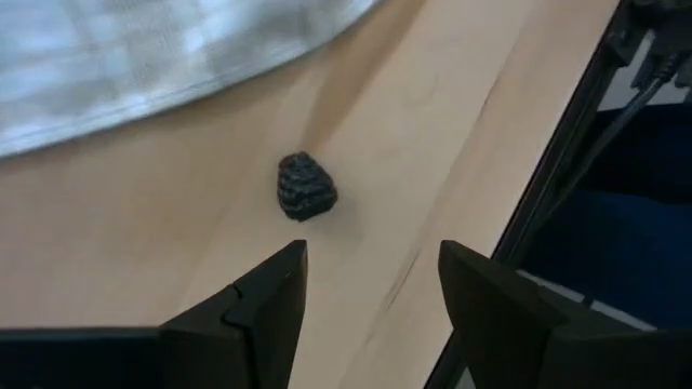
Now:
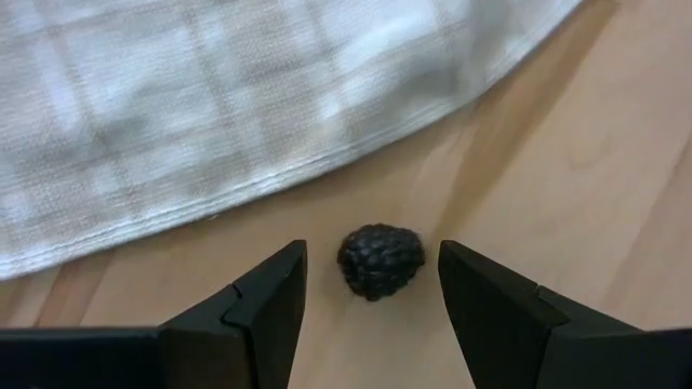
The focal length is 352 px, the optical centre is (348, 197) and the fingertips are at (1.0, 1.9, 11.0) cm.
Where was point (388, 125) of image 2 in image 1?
[250, 60]
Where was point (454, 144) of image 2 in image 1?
[311, 80]
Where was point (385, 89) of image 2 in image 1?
[244, 26]
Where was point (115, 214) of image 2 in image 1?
out of view
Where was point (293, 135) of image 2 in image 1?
[159, 64]
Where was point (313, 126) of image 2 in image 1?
[178, 57]
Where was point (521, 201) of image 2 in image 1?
[368, 129]
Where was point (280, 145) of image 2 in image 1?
[147, 73]
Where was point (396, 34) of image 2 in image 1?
out of view
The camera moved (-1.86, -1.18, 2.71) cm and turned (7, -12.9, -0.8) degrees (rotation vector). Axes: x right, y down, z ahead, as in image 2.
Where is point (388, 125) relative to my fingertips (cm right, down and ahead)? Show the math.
Same point in image 1: (250, 60)
Lens distortion: small
With the camera's turn undone = (250, 60) rotated by (-7, 12.9, 0.8) degrees = (335, 111)
Disparity in x = 335 − 388 = -53 px
Pixels from centre = 335 − 348 = -13 px
Depth = (focal length × move right − pixels from centre × move ahead) / disparity = (352 × (-1.86) − (-13) × 2.71) / (-53) = (-654.72 − (-35.23)) / (-53) = -619.49 / (-53) = 11.7 cm
Right of the camera = (x − centre x) × depth / focal length = (388 − 348) × 11.7 / 352 = 1.3 cm
Down from the camera = (y − centre y) × depth / focal length = (125 − 197) × 11.7 / 352 = -2.4 cm
Offset = (right, down, depth) − fingertips = (1.3, -2.4, 11.7) − (1.0, 1.9, 11.0) = (0.3, -4.3, 0.7) cm
Is that point where the fingertips would close? no
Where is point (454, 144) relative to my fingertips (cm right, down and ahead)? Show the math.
Same point in image 1: (311, 80)
Lens distortion: small
With the camera's turn undone = (311, 80) rotated by (-7, 12.9, 0.8) degrees = (392, 126)
Disparity in x = 392 − 454 = -62 px
Pixels from centre = 392 − 348 = 44 px
Depth = (focal length × move right − pixels from centre × move ahead) / disparity = (352 × (-1.86) − 44 × 2.71) / (-62) = (-654.72 − 119.24) / (-62) = -773.96 / (-62) = 12.5 cm
Right of the camera = (x − centre x) × depth / focal length = (454 − 348) × 12.5 / 352 = 3.8 cm
Down from the camera = (y − centre y) × depth / focal length = (144 − 197) × 12.5 / 352 = -1.9 cm
Offset = (right, down, depth) − fingertips = (3.8, -1.9, 12.5) − (1.0, 1.9, 11.0) = (2.8, -3.8, 1.5) cm
Is that point where the fingertips would close? no
